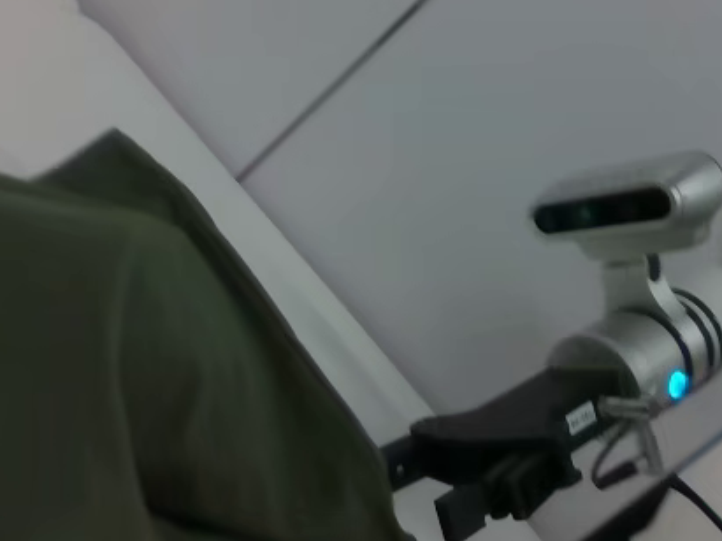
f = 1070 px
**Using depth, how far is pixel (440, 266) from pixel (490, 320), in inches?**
2.3 in

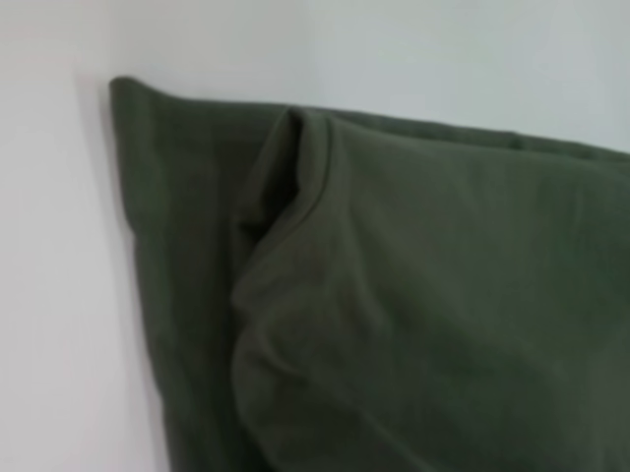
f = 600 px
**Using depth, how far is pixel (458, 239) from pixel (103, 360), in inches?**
8.0 in

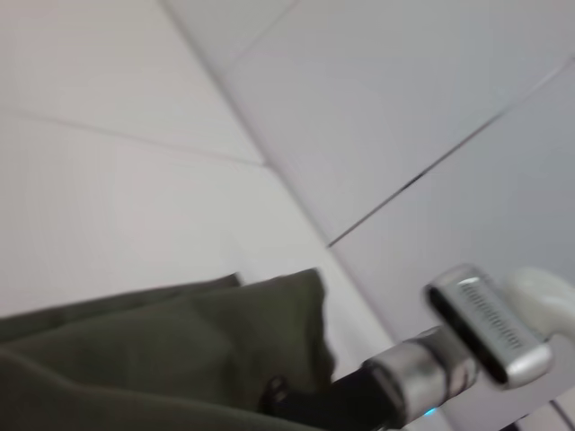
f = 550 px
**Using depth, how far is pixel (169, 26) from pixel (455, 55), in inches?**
20.5 in

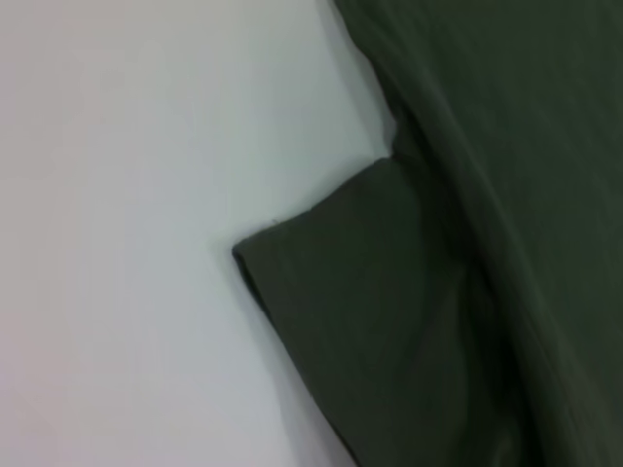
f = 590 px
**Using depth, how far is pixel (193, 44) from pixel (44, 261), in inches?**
4.2 in

